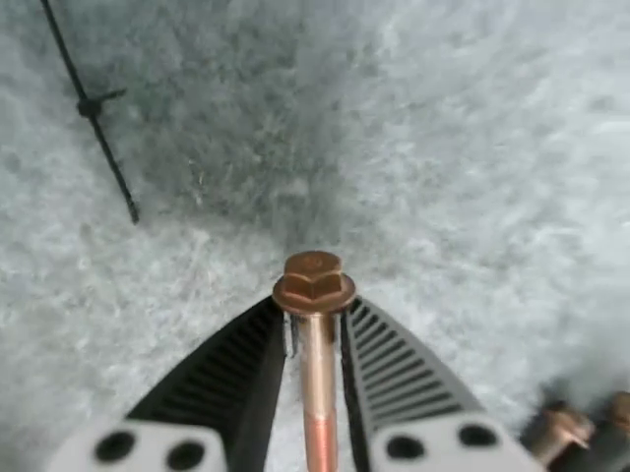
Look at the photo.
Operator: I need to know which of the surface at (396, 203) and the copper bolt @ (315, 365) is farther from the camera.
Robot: The surface at (396, 203).
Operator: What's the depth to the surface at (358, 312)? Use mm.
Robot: Around 114 mm.
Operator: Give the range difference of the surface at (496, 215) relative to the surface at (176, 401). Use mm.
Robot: Around 84 mm.
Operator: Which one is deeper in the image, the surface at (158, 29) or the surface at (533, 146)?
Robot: The surface at (533, 146).
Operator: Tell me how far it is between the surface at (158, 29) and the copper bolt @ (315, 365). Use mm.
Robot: Around 105 mm.
